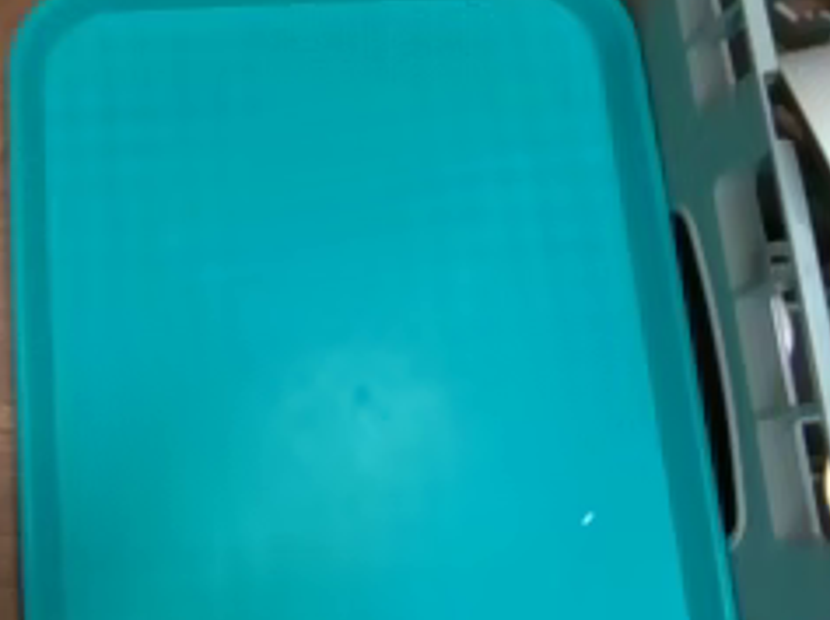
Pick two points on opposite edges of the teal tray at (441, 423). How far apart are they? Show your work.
True size ≈ 30.2 cm
Opposite edges: (24, 443), (699, 412)
Apparent size = √((699 - 24)² + (443 - 412)²) = 676 px
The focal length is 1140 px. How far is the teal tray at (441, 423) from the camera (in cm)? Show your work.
Distance = focal length × true size / apparent size = 1140 × 30.2 / 676 = 50.9 cm
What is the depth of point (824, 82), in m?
0.44
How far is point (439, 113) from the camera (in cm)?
55.0
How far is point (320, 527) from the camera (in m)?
0.50
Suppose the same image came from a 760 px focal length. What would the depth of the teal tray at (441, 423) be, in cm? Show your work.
Distance = focal length × true size / apparent size = 760 × 30.2 / 676 = 34.0 cm
